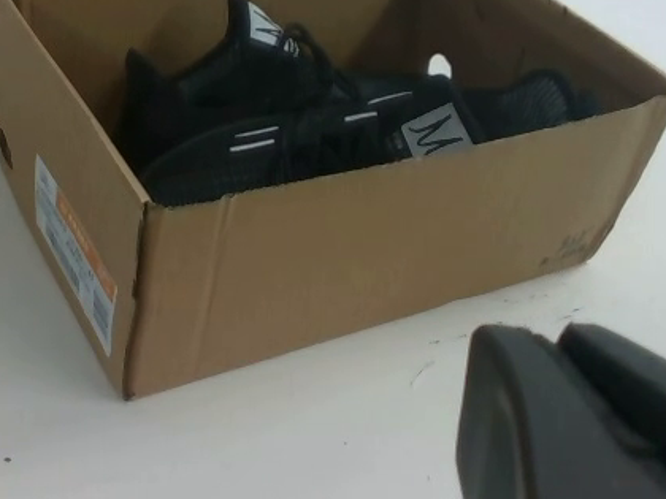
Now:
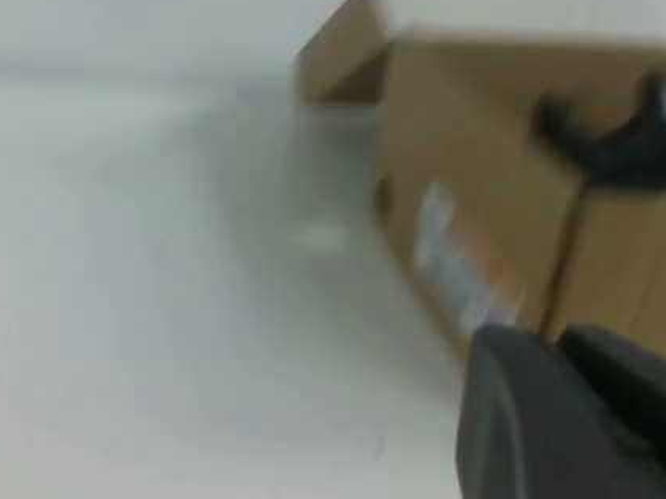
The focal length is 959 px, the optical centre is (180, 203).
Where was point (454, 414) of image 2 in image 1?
[74, 396]
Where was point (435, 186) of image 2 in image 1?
[40, 160]
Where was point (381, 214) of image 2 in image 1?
[5, 163]
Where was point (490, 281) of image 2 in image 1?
[92, 268]
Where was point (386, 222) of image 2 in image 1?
[10, 172]
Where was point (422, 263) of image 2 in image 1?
[43, 226]
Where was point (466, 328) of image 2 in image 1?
[82, 304]
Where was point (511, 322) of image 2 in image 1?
[110, 313]
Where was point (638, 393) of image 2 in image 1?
on the gripper
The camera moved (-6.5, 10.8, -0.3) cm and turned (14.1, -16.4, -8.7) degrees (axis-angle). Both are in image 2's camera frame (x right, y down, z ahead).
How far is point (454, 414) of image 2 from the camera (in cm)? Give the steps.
In image 1: (74, 396)
Lens distortion: small
Corrected for the turn = (74, 396) rotated by (-14.1, 16.4, 8.7) degrees = (304, 664)
Disparity in y = 664 - 414 = 250 px
Pixels from centre = 664 - 203 = 461 px
Depth = (focal length × move down - pixels from centre × move ahead) / disparity = (959 × 10.8 - 461 × (-0.3)) / 250 = (10357.2 - (-138.3)) / 250 = 10495.5 / 250 = 42.0 cm
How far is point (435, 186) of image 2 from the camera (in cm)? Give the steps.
In image 1: (40, 160)
Lens distortion: small
Corrected for the turn = (40, 160) rotated by (-14.1, 16.4, 8.7) degrees = (307, 399)
Disparity in y = 399 - 186 = 213 px
Pixels from centre = 399 - 203 = 196 px
Depth = (focal length × move down - pixels from centre × move ahead) / disparity = (959 × 10.8 - 196 × (-0.3)) / 213 = (10357.2 - (-58.8)) / 213 = 10416 / 213 = 48.9 cm
